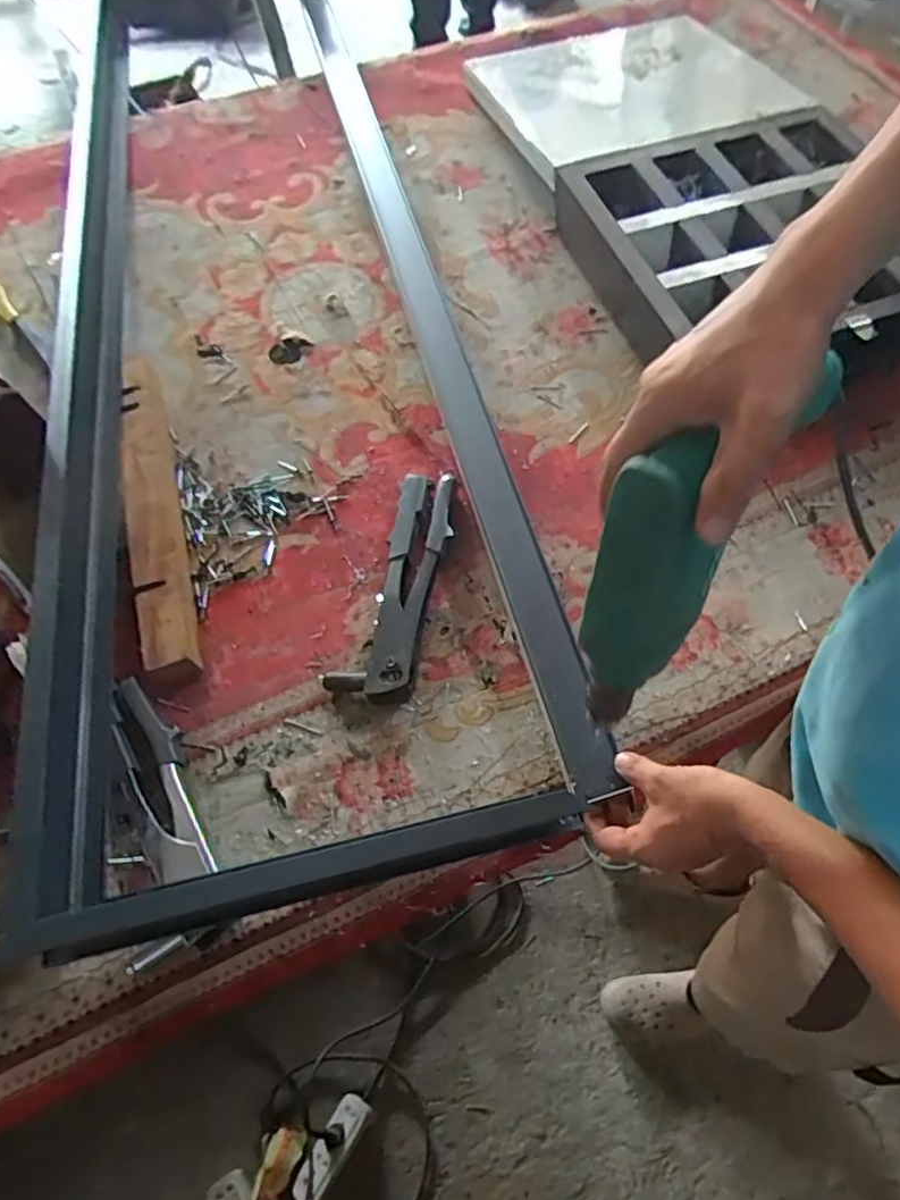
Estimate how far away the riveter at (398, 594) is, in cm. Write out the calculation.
Edge pixels: (452, 474), (361, 693)
Real span ≈ 22.9 cm
Span in the image = sqrt((452 - 361)^2 + (693 - 474)^2) = 237 px
Focal length ≈ 650 px
Distance from the camera = focal length * real span / span in the image = 650 * 22.9 / 237 = 62.8 cm
